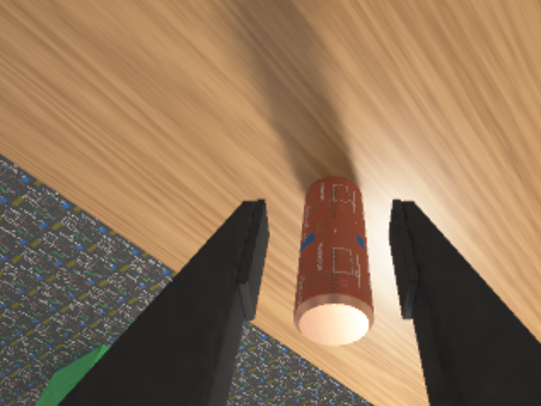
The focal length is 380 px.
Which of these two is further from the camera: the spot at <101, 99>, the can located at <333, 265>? Probably the spot at <101, 99>.
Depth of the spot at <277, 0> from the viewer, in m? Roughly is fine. Around 0.25 m.
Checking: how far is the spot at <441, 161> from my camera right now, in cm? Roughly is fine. Somewhere near 31 cm.
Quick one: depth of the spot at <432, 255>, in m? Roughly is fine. Approximately 0.07 m.
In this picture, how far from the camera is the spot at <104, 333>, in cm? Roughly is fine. About 228 cm.
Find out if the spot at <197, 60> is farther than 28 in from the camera no
